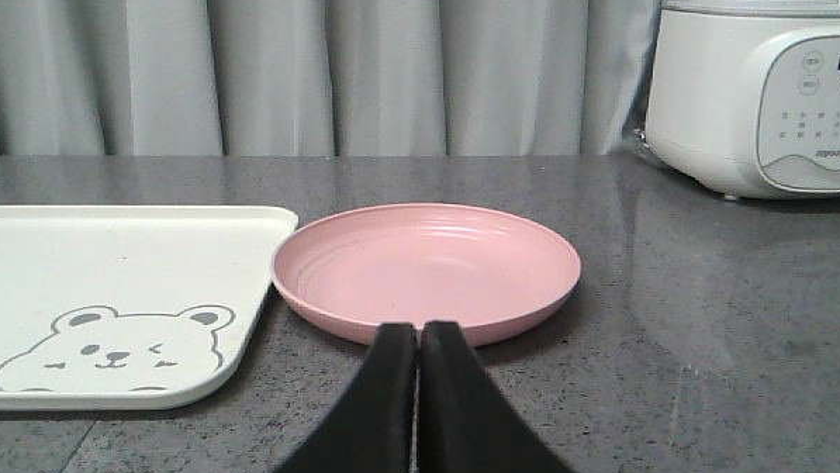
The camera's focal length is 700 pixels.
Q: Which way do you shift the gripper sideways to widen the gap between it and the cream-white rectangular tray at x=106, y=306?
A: right
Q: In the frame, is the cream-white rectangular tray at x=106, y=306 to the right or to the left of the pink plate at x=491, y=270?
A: left
